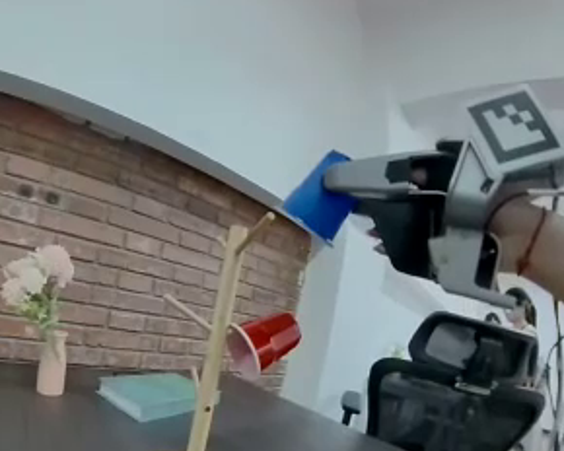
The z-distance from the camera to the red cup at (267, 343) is 12 inches.
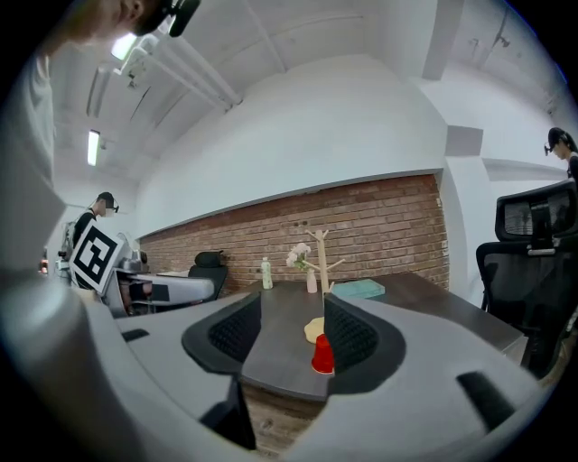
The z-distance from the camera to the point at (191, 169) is 59 inches.
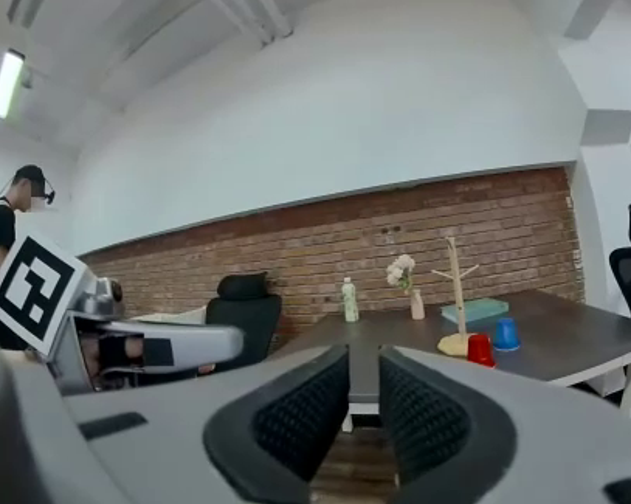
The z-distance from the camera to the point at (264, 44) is 59 inches.
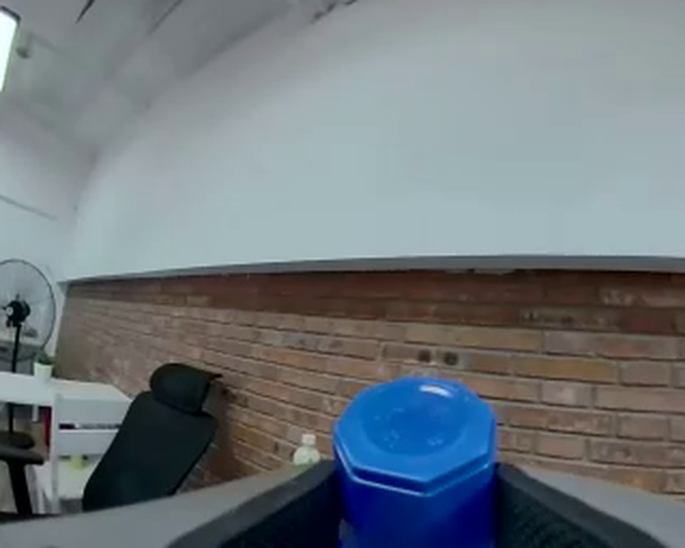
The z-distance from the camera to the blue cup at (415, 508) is 3 inches.
